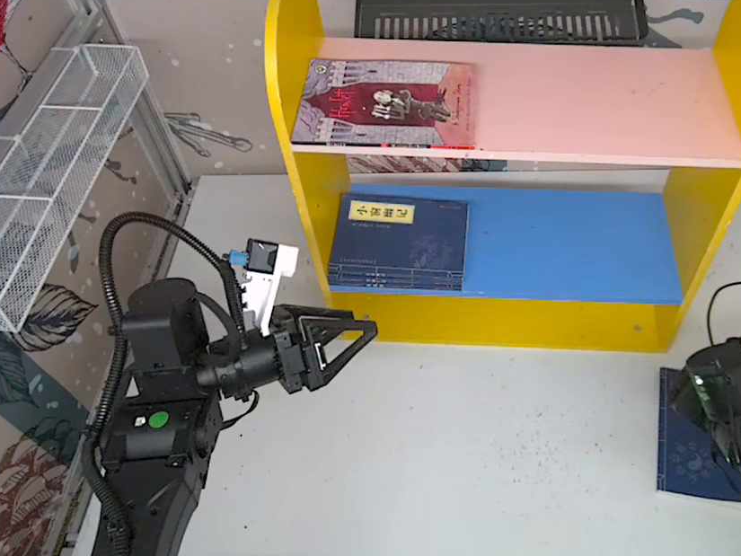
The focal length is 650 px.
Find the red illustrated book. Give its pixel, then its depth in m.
(346, 101), 0.733 m
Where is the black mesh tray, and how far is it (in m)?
(438, 9), 0.968 m
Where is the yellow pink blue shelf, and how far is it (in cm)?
(598, 179), 121.4 cm
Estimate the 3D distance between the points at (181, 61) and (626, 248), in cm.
77.9
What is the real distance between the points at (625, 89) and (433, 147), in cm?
24.4
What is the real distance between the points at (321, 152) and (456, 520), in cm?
50.5
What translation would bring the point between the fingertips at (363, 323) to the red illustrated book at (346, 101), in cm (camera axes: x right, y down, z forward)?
-2.5, -24.4, 3.7
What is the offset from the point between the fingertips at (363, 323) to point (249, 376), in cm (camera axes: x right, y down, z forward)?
-9.8, 4.0, -7.5
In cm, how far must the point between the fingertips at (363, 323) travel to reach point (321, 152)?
19.0
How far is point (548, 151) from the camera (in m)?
0.695
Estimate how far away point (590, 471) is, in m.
0.882
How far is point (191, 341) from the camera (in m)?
0.582
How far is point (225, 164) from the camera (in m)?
1.242
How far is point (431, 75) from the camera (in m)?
0.753
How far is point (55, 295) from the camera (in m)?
0.917
